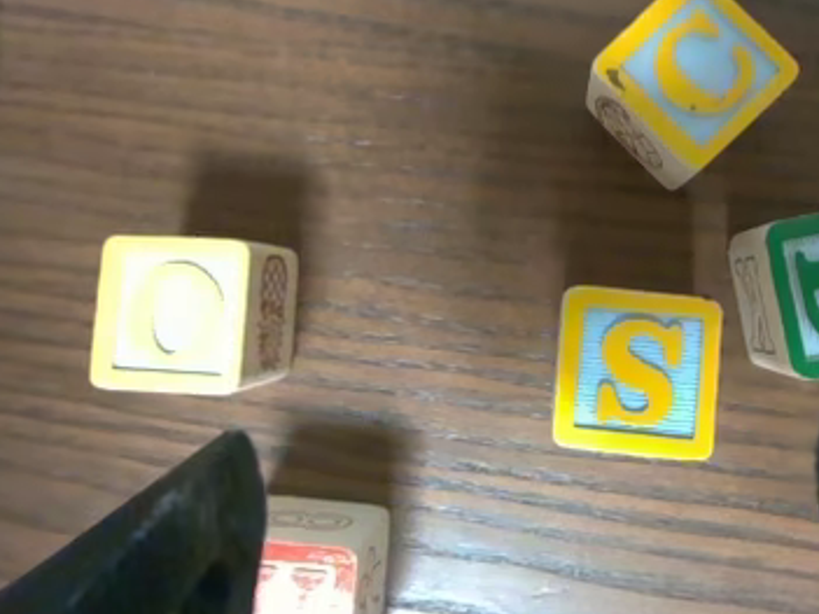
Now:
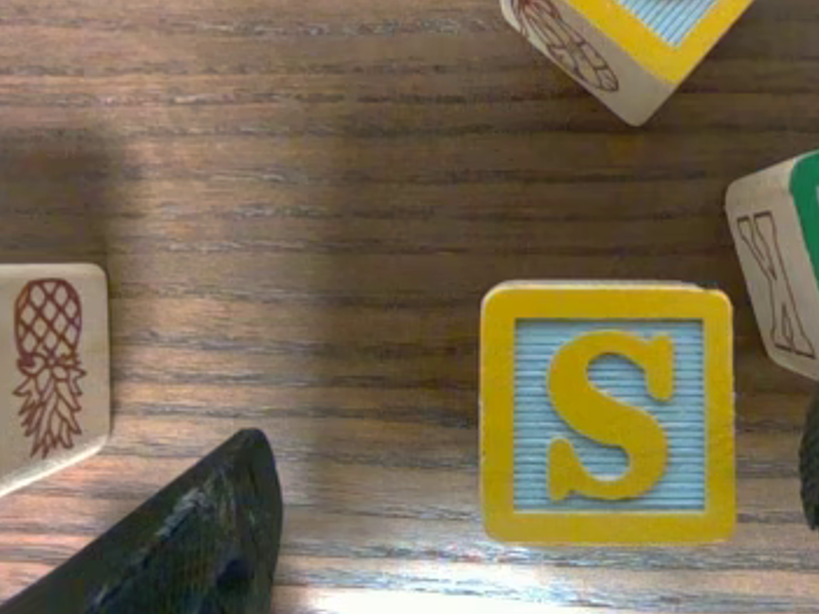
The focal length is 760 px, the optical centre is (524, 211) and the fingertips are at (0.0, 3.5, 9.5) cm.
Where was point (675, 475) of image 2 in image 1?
[678, 412]
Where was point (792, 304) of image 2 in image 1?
[764, 319]
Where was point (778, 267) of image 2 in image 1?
[757, 293]
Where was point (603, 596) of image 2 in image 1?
[620, 485]
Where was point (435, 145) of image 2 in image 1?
[532, 191]
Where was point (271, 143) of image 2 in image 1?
[420, 179]
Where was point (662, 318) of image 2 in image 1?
[678, 315]
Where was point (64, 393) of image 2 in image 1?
[275, 332]
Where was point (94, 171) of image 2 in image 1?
[294, 187]
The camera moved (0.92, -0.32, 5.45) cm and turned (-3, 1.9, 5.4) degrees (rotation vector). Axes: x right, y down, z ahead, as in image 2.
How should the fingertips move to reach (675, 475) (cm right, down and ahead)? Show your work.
Match in image 1: (678, 412)
Lens distortion: small
With the camera's turn undone = (678, 412) rotated by (3, -1.9, -5.4) degrees = (666, 355)
Shift in y = 355 - 475 = -120 px
Pixels from centre = 355 - 211 = 144 px
Depth = (focal length * move down - pixels from centre * move ahead) / shift = (760 * (-0.32) - 144 * 5.45) / (-120) = (-243.2 - 784.8) / (-120) = -1028 / (-120) = 8.6 cm
Right of the camera = (x - centre x) * depth / focal length = (675 - 524) * 8.6 / 760 = 1.7 cm
Down from the camera = (y - centre y) * depth / focal length = (475 - 211) * 8.6 / 760 = 3.0 cm
Offset = (right, down, depth) - fingertips = (1.7, 3.0, 8.6) - (0.0, 3.5, 9.5) = (1.7, -0.5, -0.9) cm
Between the fingers? yes
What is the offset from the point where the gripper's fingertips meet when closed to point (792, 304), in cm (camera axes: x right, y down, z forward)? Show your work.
Match in image 1: (764, 319)
Lens distortion: small
With the camera's turn undone = (764, 319) rotated by (3, -1.9, -5.4) degrees = (742, 256)
Shift in x = 742 - 792 = -50 px
Pixels from centre = 742 - 524 = 218 px
Depth = (focal length * move right - pixels from centre * move ahead) / shift = (760 * 0.92 - 218 * 5.45) / (-50) = (699.2 - 1188.1) / (-50) = -488.9 / (-50) = 9.8 cm
Right of the camera = (x - centre x) * depth / focal length = (792 - 524) * 9.8 / 760 = 3.5 cm
Down from the camera = (y - centre y) * depth / focal length = (304 - 211) * 9.8 / 760 = 1.2 cm
Offset = (right, down, depth) - fingertips = (3.5, 1.2, 9.8) - (0.0, 3.5, 9.5) = (3.5, -2.3, 0.3) cm
Between the fingers? no
